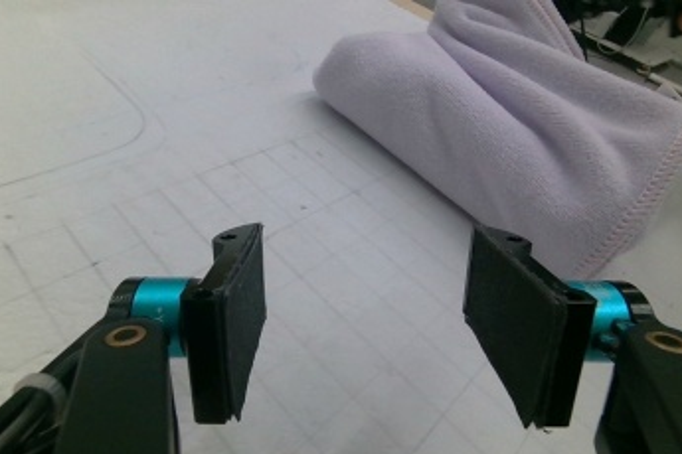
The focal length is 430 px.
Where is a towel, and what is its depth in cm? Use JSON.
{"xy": [516, 127], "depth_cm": 19.7}
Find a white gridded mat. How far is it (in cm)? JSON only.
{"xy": [54, 119], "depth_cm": 20.4}
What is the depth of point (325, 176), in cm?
21.9
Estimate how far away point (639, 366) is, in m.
0.062
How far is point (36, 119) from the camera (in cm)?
20.2
